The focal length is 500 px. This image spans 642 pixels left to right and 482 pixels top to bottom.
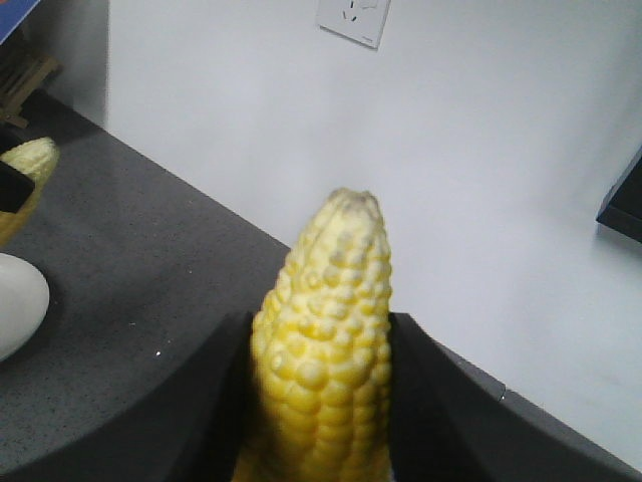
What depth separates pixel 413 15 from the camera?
1.911 feet

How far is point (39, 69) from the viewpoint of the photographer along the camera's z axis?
937mm

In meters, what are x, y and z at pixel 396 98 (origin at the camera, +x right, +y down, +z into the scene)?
(0.096, -0.161, 0.630)

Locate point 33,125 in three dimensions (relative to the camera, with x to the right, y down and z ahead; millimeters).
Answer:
(-549, -195, 963)

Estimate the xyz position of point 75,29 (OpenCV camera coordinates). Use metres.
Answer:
(-0.449, -0.362, 0.923)

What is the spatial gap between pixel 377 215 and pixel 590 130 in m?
0.497

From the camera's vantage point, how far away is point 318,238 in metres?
0.107

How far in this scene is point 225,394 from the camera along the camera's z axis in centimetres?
8.5

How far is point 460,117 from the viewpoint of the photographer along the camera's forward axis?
0.594 m

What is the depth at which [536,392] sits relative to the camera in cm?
67.3

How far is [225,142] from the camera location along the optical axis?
0.823 m

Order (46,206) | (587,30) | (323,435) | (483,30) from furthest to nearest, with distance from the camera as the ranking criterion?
(46,206), (483,30), (587,30), (323,435)

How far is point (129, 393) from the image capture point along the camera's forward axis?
574 millimetres

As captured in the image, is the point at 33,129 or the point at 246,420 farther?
the point at 33,129

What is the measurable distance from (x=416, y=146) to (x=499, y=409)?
22.93 inches

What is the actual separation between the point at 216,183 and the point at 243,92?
0.183 metres

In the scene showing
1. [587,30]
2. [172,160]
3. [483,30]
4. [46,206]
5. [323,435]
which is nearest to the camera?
[323,435]

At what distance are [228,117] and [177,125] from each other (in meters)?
0.128

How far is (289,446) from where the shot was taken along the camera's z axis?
0.101m

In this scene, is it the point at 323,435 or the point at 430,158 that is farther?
the point at 430,158

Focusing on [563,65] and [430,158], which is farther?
[430,158]

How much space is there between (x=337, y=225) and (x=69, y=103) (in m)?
1.090
